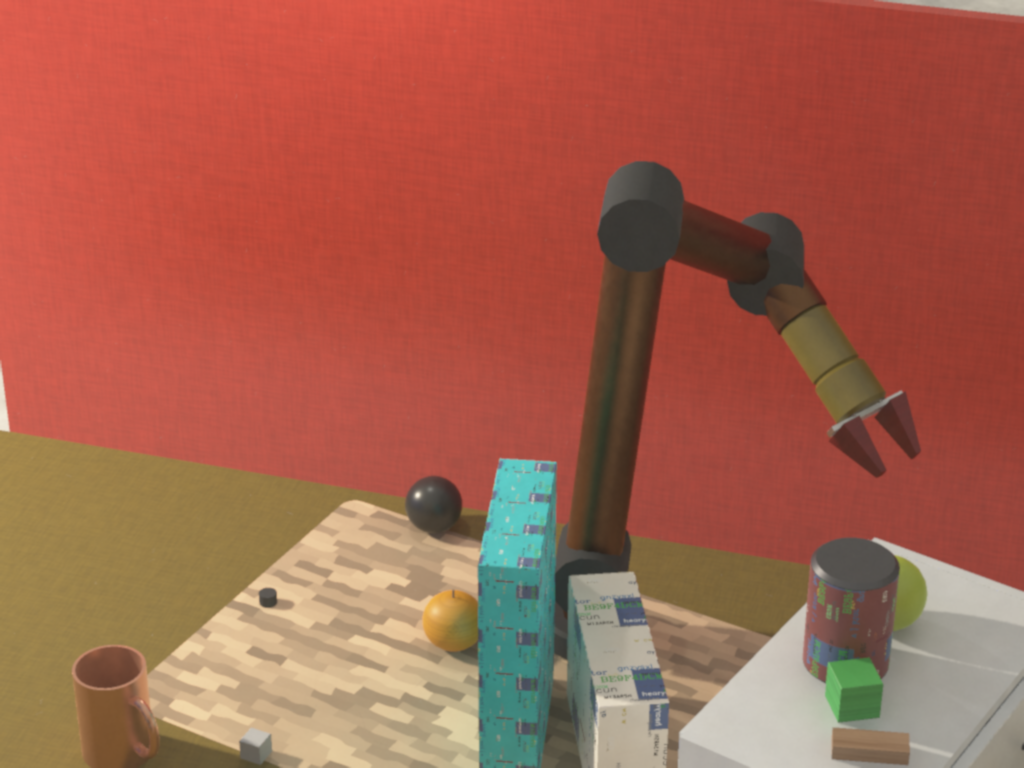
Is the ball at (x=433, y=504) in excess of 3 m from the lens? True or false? false
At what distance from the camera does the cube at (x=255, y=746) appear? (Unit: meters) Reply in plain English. Around 2.29 m.
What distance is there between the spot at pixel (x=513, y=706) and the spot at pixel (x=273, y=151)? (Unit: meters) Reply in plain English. Straight line: 0.86 m.
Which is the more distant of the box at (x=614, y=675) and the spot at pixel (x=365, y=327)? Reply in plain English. The spot at pixel (x=365, y=327) is more distant.
